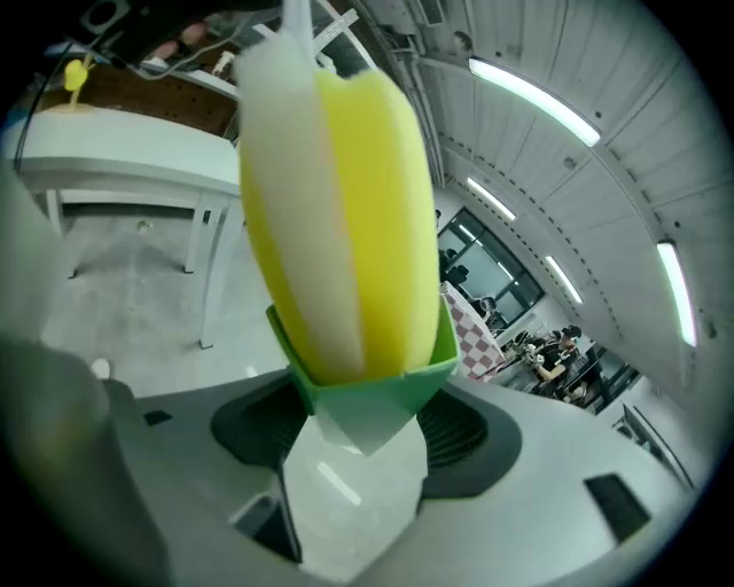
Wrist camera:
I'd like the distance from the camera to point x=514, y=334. I'd estimate 3.81 meters.
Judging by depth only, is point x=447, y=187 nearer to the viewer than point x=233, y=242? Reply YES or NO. NO
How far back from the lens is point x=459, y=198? The camera is 4.36 meters from point x=459, y=198.
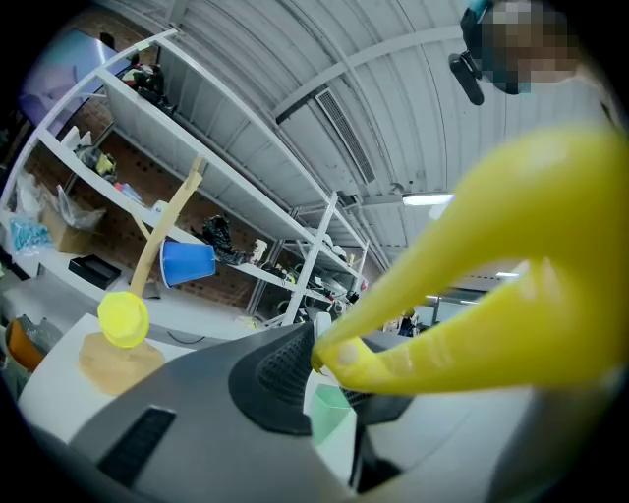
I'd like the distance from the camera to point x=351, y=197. I'd estimate 2.31 meters.
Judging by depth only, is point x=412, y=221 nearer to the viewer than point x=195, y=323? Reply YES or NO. NO
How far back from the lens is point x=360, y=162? The camera is 1.65 meters from point x=360, y=162.
